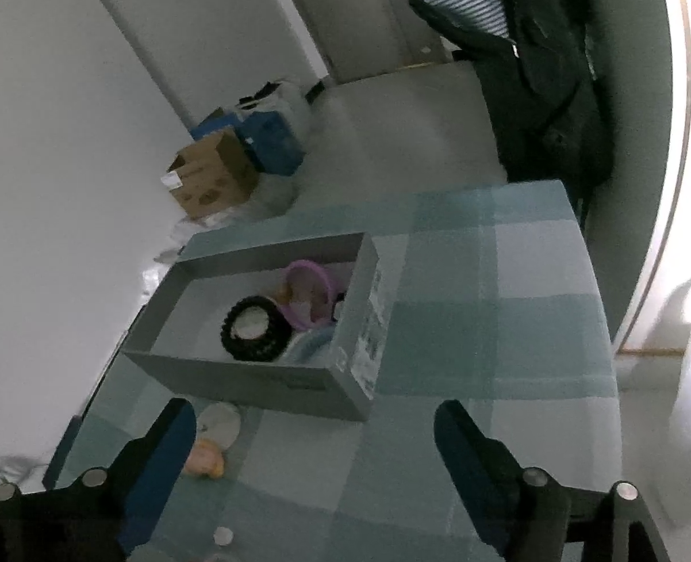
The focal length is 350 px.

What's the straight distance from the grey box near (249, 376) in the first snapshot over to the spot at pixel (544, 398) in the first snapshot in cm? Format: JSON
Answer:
{"answer_cm": 16.1}
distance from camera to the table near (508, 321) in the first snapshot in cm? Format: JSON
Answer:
{"answer_cm": 20.3}
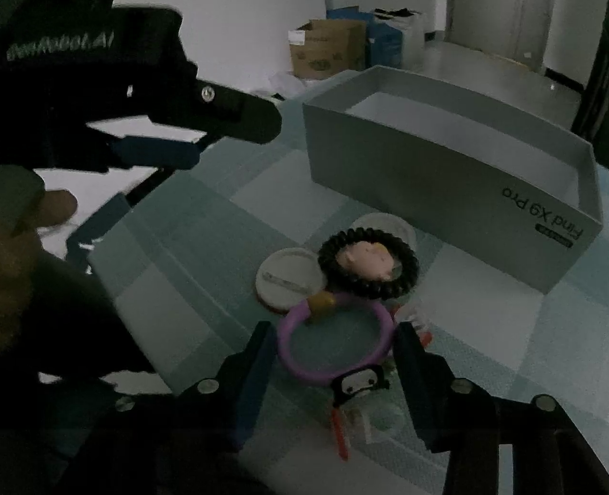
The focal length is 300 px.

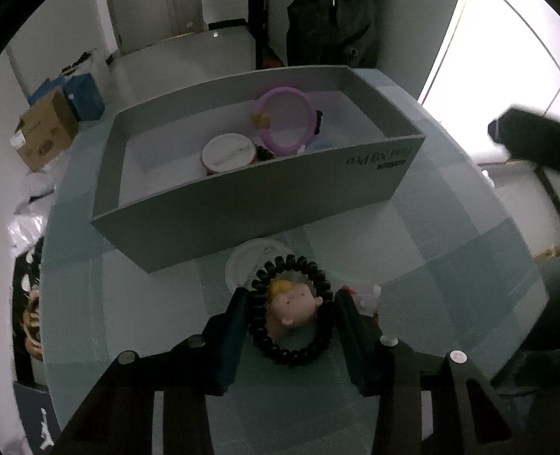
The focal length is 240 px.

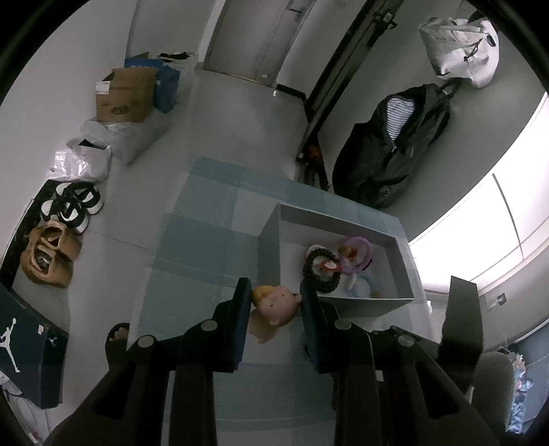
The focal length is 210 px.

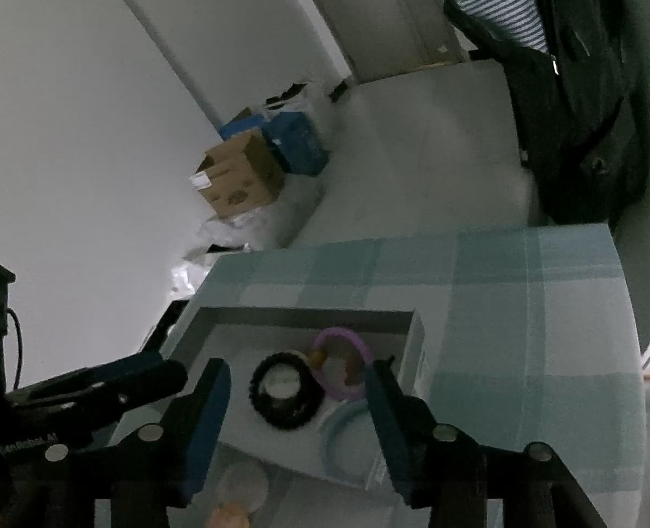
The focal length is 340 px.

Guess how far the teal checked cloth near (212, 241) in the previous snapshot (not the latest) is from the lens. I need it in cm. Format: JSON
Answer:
{"answer_cm": 22.6}
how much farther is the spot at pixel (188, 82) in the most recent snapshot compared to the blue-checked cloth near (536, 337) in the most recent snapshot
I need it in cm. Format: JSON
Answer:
{"answer_cm": 97.6}
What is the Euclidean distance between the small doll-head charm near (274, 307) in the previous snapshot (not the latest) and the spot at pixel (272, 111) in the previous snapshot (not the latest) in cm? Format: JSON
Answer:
{"answer_cm": 175.6}
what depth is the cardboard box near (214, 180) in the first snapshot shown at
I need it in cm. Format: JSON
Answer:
{"answer_cm": 108.9}
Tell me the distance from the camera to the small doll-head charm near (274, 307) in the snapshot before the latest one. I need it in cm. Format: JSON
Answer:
{"answer_cm": 10.4}
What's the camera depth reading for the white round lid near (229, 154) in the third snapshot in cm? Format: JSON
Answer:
{"answer_cm": 16.7}
